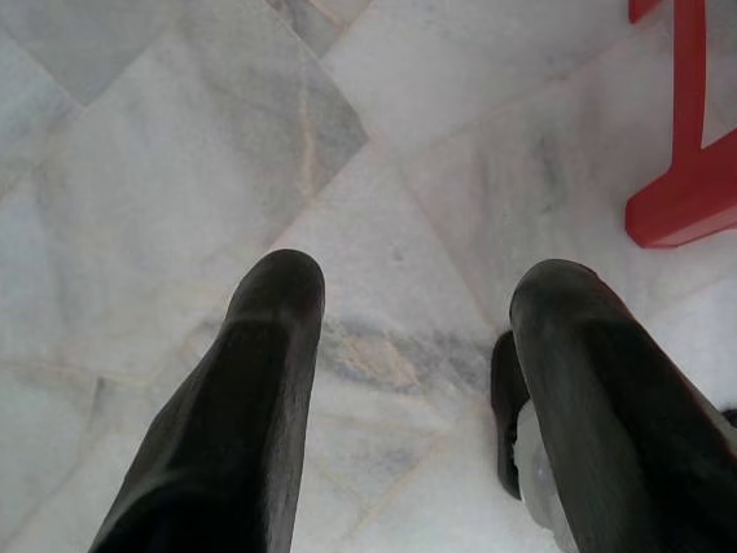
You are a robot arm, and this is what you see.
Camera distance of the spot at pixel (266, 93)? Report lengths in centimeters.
That's 69.9 centimeters.
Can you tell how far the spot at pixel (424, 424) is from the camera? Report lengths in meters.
Roughly 0.646 meters.
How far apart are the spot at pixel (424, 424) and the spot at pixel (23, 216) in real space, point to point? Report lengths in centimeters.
Close to 61.4 centimeters.
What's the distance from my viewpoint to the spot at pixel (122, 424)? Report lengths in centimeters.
Approximately 69.9 centimeters.
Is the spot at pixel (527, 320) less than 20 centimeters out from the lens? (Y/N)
Y
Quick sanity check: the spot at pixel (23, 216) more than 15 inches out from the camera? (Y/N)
Y
